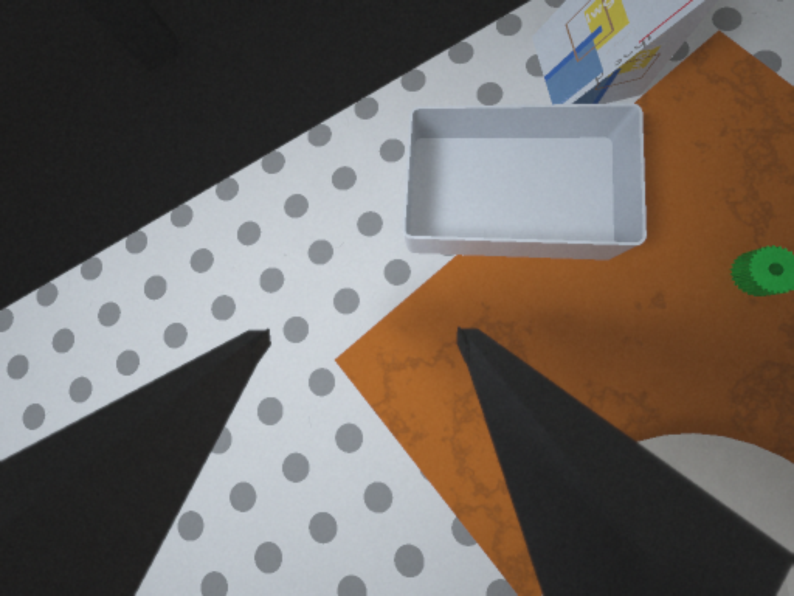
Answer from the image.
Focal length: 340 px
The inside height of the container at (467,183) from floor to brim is 1 inch.
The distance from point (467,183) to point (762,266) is 7 inches.
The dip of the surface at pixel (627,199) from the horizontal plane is 90 degrees.
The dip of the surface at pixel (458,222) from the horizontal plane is 0 degrees.
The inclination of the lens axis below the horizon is 80 degrees.
